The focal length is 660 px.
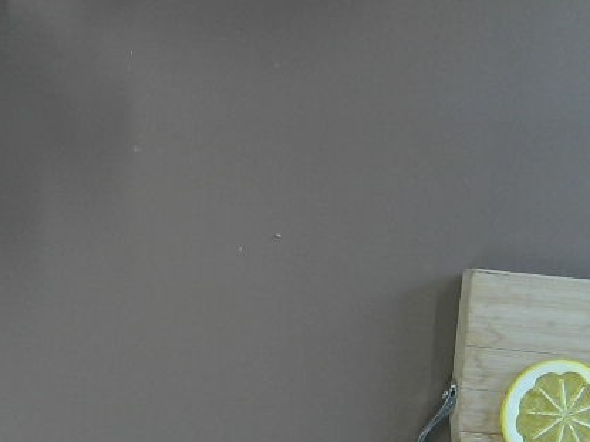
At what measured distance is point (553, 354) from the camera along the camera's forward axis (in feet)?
1.135

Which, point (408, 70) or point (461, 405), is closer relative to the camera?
point (461, 405)

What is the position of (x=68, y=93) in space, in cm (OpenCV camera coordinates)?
(-12.3, -6.9, 35.6)

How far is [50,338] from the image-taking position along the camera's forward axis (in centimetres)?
34.6

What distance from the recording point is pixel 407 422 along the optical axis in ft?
1.165

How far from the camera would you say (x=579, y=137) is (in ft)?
1.224

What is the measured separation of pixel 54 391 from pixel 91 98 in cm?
15.9

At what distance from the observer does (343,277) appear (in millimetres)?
359

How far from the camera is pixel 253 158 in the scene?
0.360 meters

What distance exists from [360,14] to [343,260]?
13.5cm

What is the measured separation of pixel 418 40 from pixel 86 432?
279 mm

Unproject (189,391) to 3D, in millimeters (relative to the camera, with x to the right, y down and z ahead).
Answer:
(-57, 92, 348)

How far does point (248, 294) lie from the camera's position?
355 mm

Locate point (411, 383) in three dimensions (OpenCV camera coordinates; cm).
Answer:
(6.3, 8.8, 35.7)

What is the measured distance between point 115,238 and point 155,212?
0.084 ft

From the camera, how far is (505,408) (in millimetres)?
339

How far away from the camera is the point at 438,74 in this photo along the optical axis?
370 millimetres

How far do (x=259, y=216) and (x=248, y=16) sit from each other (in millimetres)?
110

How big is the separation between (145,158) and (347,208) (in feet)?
0.370
